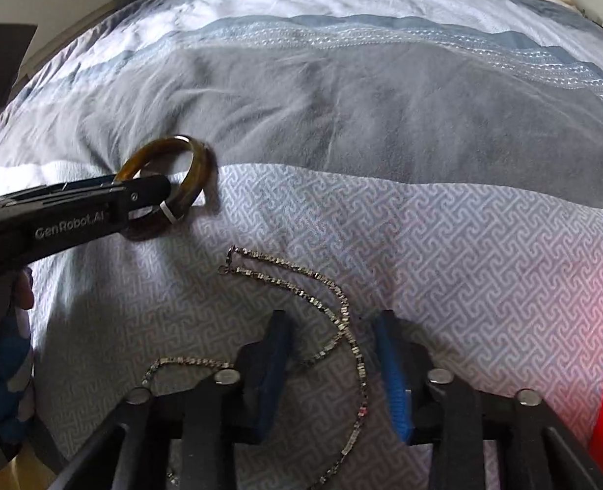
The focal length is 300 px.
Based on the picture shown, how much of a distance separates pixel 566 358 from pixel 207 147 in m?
0.20

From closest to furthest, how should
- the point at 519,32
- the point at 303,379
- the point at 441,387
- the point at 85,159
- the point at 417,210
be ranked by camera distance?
the point at 441,387 < the point at 303,379 < the point at 417,210 < the point at 85,159 < the point at 519,32

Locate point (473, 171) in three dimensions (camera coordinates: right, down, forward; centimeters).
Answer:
(7.9, -3.5, 12.2)

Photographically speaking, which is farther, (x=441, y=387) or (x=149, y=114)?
(x=149, y=114)

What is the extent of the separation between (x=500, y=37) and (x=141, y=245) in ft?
1.22

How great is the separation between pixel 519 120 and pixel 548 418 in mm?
165

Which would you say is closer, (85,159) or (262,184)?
(262,184)

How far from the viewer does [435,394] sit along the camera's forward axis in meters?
0.07

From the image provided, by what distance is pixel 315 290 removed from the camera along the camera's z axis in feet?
0.36

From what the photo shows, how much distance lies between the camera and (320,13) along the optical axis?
283 millimetres

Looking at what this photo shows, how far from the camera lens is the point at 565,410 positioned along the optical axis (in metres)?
0.07

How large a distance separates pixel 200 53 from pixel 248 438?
1.013 ft

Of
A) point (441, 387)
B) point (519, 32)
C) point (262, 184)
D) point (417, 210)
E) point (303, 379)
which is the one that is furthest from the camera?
point (519, 32)

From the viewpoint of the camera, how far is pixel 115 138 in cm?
19.3

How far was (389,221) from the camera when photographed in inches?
4.65

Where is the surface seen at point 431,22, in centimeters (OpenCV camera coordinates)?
(13.2, -24.0, 23.8)

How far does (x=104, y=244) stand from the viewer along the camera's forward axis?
143mm

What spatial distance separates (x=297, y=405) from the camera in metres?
0.09

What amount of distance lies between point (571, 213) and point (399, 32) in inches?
8.91

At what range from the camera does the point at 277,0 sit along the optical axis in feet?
1.14

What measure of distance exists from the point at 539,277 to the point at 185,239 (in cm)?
15.5

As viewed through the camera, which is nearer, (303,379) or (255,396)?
(255,396)

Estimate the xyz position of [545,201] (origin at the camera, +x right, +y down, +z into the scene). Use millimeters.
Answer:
(112, -21, 106)
